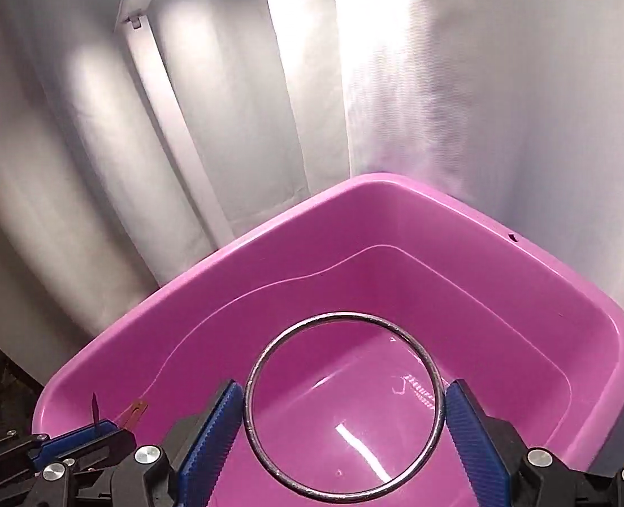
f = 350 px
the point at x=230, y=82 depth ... 37.5 centimeters.
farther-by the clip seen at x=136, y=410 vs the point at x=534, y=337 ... 5.2 centimeters.
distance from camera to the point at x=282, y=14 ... 27.5 centimeters.
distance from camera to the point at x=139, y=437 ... 25.9 centimeters.
